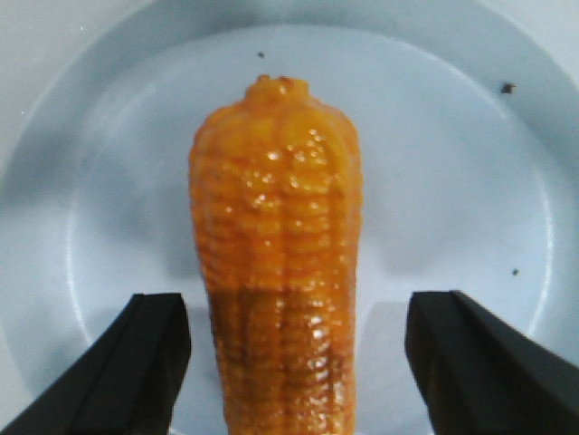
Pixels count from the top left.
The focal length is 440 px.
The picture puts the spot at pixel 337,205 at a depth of 10 cm.
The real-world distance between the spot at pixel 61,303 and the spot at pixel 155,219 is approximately 4 cm.
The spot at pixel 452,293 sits 11 cm from the camera.
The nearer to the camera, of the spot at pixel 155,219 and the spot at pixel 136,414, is the spot at pixel 136,414.
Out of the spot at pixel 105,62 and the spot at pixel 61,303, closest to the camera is the spot at pixel 105,62.
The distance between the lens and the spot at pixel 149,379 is 8 cm.
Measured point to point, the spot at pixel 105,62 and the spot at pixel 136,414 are 8 cm apart.
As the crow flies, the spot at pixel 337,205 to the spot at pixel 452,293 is 4 cm.
